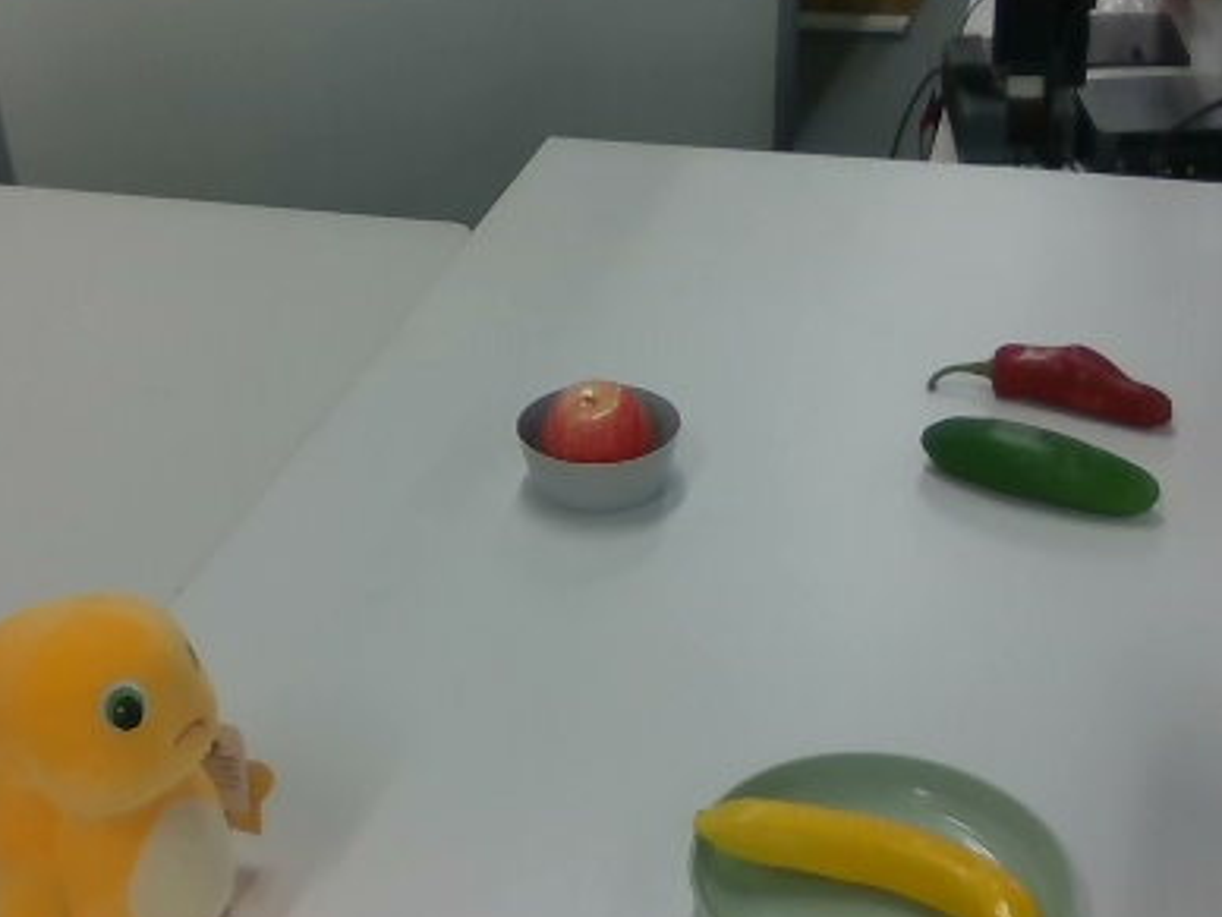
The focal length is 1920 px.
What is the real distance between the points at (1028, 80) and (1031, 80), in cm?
0.1
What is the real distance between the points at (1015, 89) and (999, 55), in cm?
2.9
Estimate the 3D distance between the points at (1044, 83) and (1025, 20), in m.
0.031
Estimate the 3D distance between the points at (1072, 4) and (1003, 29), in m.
0.043
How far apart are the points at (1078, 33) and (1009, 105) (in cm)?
10.0
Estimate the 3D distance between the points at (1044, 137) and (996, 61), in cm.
5.4
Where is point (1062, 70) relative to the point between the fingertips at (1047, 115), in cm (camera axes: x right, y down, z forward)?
1.7, -3.1, 2.7
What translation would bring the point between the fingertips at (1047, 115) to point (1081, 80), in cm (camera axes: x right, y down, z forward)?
2.6, -2.5, 2.5
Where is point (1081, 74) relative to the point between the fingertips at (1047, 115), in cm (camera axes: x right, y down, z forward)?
2.6, -2.8, 2.3
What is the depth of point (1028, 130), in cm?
93.8
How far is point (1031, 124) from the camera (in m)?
0.936
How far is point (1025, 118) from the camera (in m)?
0.935
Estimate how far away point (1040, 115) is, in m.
0.938
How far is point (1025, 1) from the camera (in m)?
0.892
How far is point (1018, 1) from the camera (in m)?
0.894
